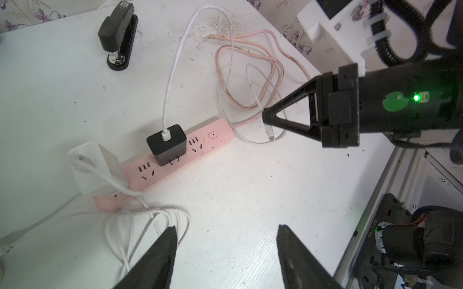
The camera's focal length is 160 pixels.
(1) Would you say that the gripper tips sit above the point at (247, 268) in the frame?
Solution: yes
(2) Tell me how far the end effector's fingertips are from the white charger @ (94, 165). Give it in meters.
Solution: 0.179 metres
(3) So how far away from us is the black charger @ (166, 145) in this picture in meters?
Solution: 0.217 metres
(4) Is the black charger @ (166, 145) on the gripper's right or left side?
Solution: left
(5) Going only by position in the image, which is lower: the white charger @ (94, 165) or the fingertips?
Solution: the fingertips
